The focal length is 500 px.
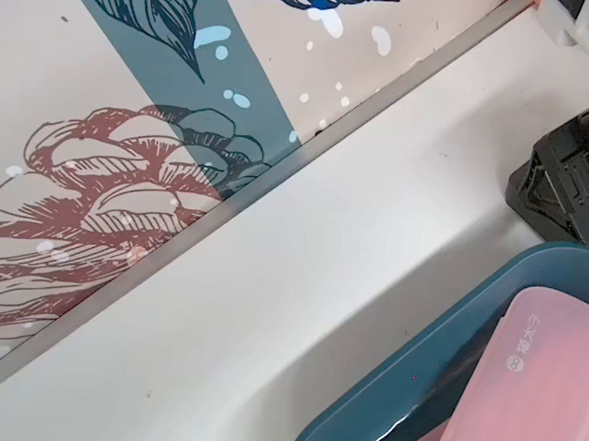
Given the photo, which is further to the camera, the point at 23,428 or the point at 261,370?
the point at 23,428

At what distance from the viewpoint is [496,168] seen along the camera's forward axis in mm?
397

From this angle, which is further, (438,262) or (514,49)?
(514,49)

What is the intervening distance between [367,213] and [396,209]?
0.081 ft

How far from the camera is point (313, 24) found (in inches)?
17.57

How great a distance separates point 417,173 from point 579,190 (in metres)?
0.172

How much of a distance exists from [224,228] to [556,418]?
0.971ft

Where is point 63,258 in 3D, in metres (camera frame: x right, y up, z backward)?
(-0.176, -0.031, -0.454)

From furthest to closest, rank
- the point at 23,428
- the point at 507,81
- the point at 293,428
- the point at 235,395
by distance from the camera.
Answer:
the point at 507,81 → the point at 23,428 → the point at 235,395 → the point at 293,428

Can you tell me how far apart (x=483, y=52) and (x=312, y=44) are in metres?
0.162

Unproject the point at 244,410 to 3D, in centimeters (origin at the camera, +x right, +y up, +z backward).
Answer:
(-3.2, -12.6, -36.1)

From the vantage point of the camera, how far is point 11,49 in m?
0.360

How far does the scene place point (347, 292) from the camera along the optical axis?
1.250 feet

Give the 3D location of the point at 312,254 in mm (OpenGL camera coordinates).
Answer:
(17, -26, -407)

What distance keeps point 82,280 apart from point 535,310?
1.210 feet

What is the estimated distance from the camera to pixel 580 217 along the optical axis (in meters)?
0.255

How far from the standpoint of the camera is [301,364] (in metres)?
0.364

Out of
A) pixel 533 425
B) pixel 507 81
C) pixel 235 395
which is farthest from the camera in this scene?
pixel 507 81

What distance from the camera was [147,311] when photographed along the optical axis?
426 millimetres

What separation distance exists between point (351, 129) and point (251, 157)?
0.310 feet

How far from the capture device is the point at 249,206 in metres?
0.469

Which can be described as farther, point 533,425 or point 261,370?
point 261,370

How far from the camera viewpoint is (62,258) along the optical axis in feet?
1.485
